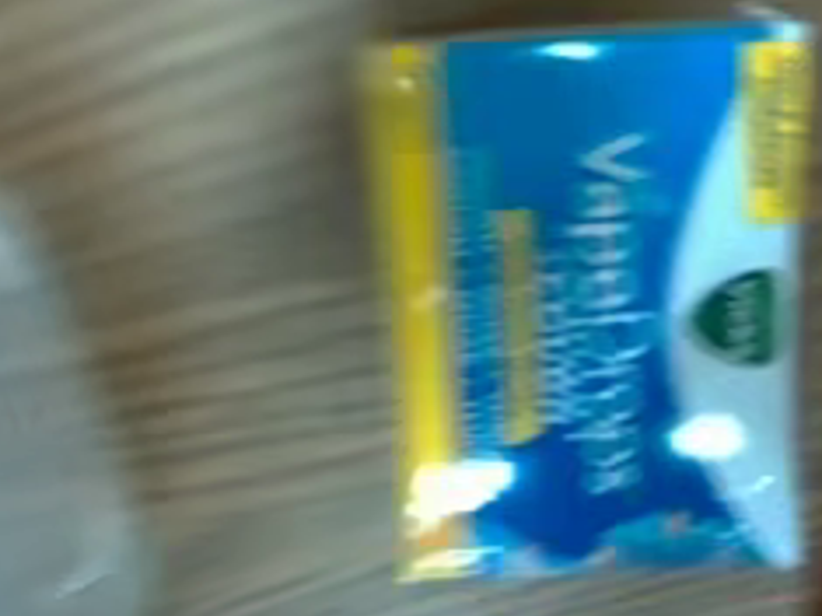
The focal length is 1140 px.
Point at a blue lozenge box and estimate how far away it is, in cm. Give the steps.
Location: (582, 152)
Endpoints: (585, 32), (606, 564)
Apparent size = sqrt((606 - 585)^2 + (564 - 32)^2) = 532 px
Real size ≈ 9.4 cm
Distance = focal length * real size / apparent size = 1140 * 9.4 / 532 = 20.1 cm
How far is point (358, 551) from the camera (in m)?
0.271
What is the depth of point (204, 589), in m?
0.276
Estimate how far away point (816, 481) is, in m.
0.259
